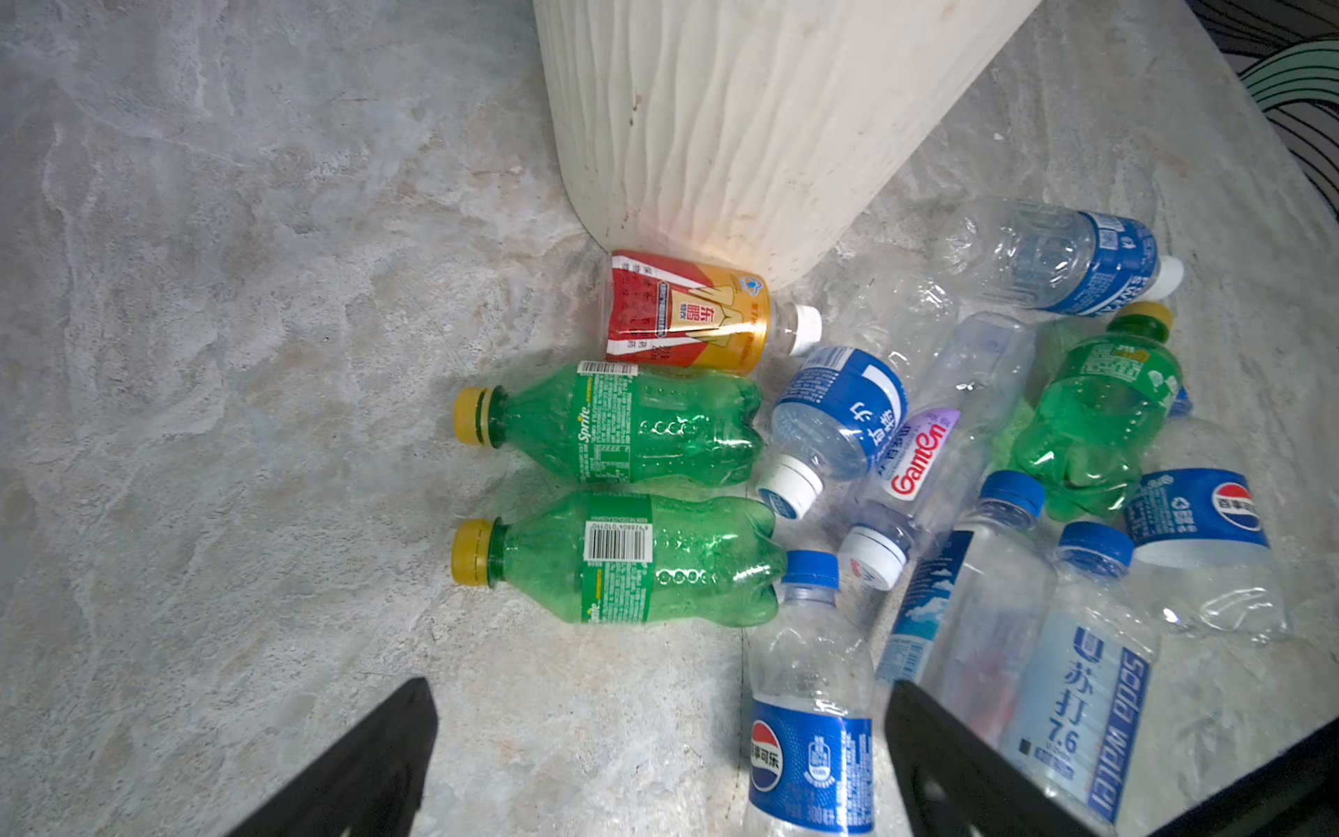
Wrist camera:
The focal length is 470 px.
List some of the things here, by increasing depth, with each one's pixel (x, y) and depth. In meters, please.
white trash can: [745, 134], 0.196 m
green plastic bottle: [587, 556], 0.212 m
clear plastic bottle: [811, 672], 0.220 m
clear plastic bottle: [1072, 729], 0.226 m
green plastic bottle: [588, 422], 0.232 m
clear plastic bottle: [966, 629], 0.237 m
clear plastic bottle: [836, 418], 0.245 m
clear plastic bottle: [902, 511], 0.249 m
clear plastic bottle: [660, 310], 0.252 m
green plastic bottle: [1111, 395], 0.282 m
clear plastic bottle: [1023, 254], 0.336 m

